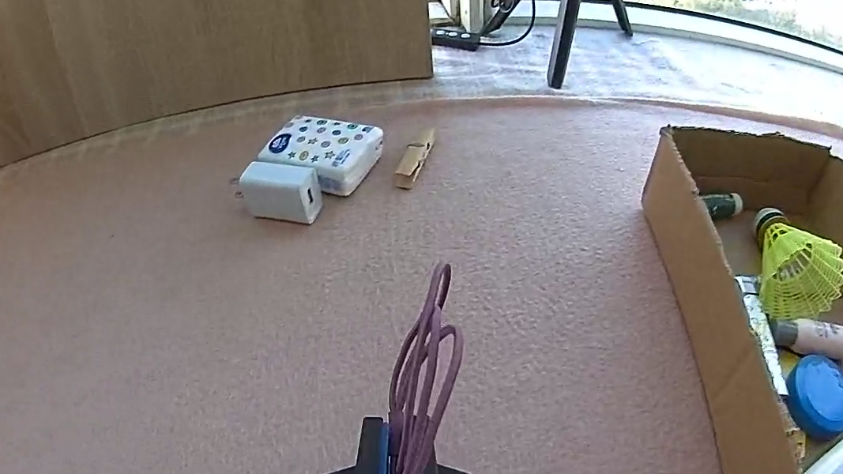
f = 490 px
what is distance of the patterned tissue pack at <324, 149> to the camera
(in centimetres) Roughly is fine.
31 centimetres.
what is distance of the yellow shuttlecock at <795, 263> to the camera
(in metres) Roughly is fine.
0.21 metres.
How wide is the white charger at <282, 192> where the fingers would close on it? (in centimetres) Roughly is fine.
4 centimetres.
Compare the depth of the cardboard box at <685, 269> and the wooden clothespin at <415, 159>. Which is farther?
The wooden clothespin.
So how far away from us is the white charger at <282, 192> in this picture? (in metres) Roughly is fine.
0.29 metres.
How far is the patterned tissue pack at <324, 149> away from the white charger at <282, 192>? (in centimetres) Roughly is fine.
5 centimetres.
